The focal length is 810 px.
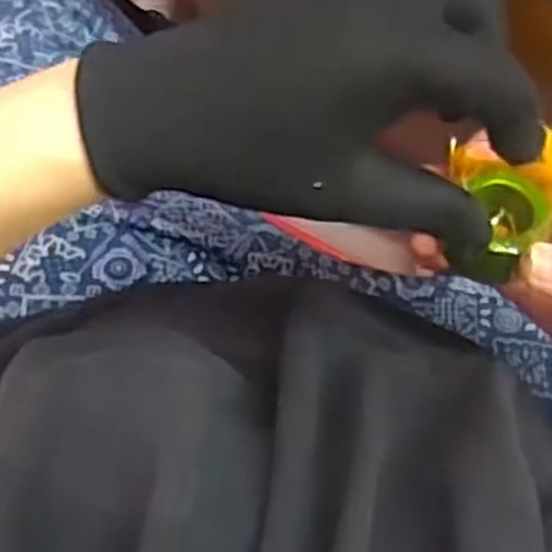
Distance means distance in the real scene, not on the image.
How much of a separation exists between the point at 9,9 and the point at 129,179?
30.8 centimetres

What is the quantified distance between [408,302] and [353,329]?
146 mm

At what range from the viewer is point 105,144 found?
25.8 centimetres

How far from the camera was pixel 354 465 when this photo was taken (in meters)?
0.273

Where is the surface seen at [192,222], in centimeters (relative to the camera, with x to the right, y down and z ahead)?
(-5.0, -3.3, 48.9)

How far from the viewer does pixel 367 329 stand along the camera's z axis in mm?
386

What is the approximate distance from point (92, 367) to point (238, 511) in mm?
72

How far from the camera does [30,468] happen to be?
0.754ft

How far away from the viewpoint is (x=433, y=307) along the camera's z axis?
0.519 m

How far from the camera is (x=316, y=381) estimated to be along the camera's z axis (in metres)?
0.317

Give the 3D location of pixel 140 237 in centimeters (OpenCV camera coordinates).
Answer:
(-7.8, -2.4, 47.6)

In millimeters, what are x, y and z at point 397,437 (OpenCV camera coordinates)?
(44, 57, 297)

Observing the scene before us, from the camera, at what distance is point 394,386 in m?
0.337

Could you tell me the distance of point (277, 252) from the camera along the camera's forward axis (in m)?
0.508

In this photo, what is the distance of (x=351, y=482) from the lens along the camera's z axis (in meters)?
0.264
